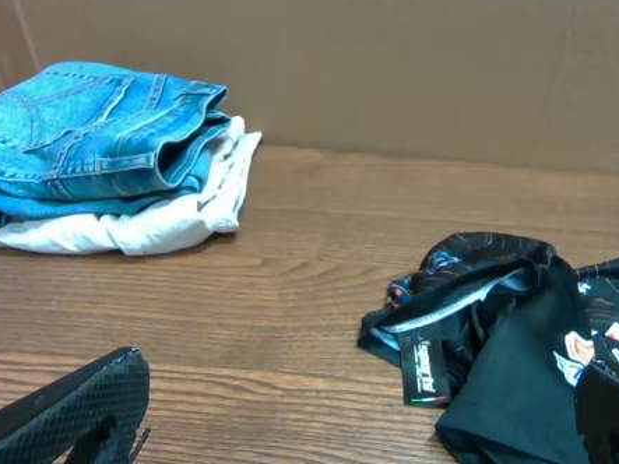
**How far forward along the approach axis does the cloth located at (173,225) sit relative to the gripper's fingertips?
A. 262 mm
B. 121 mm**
A

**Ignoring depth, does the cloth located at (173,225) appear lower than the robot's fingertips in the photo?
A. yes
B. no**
B

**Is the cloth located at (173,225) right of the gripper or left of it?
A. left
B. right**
A

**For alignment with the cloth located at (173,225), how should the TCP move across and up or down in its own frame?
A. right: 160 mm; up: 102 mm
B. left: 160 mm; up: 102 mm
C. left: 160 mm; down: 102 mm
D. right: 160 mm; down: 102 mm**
C

